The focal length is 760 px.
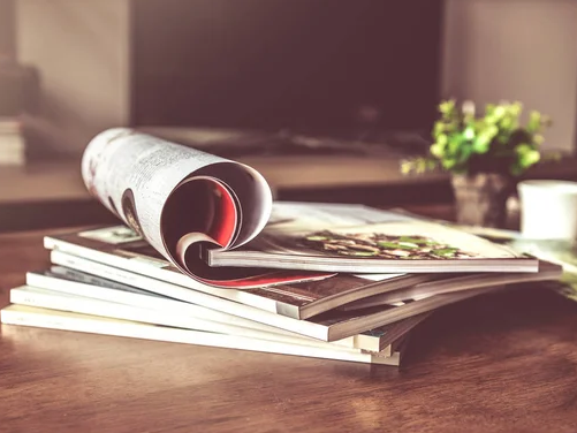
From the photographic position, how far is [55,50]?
2596 mm

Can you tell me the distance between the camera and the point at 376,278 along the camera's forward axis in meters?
0.55

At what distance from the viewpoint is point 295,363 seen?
551 mm

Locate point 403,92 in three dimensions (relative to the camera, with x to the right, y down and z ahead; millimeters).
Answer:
(455, -489, 2995)

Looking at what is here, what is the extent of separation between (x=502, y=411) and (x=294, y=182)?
6.56 feet

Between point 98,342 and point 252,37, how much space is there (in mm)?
2285

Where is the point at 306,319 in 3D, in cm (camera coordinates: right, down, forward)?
(1, 7, 51)

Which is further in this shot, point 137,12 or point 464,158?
point 137,12

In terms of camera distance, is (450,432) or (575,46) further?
(575,46)

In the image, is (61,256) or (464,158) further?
(464,158)

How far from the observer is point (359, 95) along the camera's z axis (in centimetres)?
292

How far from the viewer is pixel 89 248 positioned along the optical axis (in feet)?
2.08

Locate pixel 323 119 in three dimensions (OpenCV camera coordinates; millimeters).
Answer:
(130, -368, 2861)

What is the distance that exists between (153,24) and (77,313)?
2.13m

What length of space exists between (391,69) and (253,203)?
2.47m

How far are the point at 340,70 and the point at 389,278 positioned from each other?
2413 mm

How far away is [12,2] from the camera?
99.4 inches

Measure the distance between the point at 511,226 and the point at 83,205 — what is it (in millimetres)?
1369

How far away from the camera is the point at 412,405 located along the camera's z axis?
1.59 ft

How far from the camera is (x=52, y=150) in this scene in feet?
8.82

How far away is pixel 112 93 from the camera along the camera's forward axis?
2.70m

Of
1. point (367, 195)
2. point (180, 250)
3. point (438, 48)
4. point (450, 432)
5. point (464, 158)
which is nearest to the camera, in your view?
point (450, 432)

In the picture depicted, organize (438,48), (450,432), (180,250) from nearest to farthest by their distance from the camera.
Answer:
(450,432) → (180,250) → (438,48)
